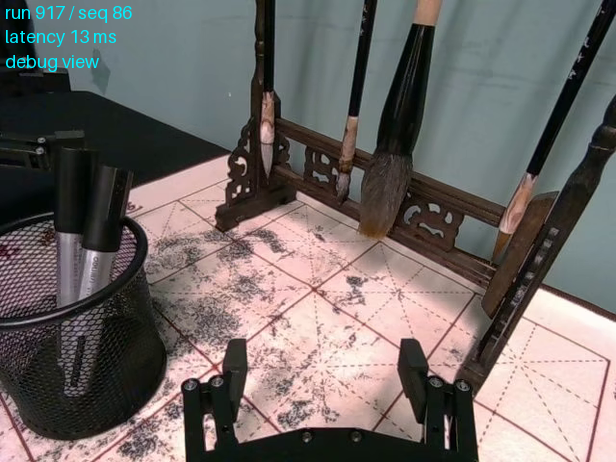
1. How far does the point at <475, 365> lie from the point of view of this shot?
In camera coordinates, the point at <475, 365> has a depth of 238 mm.
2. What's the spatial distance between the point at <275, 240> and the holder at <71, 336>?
The actual distance between the point at <275, 240> and the holder at <71, 336> is close to 217 mm.
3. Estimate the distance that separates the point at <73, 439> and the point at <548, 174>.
The distance from the point at <73, 439> to the point at <548, 174> is 378 mm.
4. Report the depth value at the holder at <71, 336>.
In this image, the depth of the holder at <71, 336> is roughly 168 mm.
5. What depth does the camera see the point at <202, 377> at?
The distance between the lens and the point at <202, 377> is 241 mm.
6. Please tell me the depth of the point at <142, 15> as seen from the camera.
In this image, the depth of the point at <142, 15> is roughly 541 mm.
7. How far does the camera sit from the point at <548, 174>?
Measured from the camera, the point at <548, 174> is 310 mm away.
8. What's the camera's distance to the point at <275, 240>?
The point at <275, 240> has a depth from the camera of 368 mm.
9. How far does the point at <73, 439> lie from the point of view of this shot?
Along the camera's viewing axis, the point at <73, 439> is 205 mm out.
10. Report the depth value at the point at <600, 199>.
From the viewpoint of this photo, the point at <600, 199> is 293 mm away.
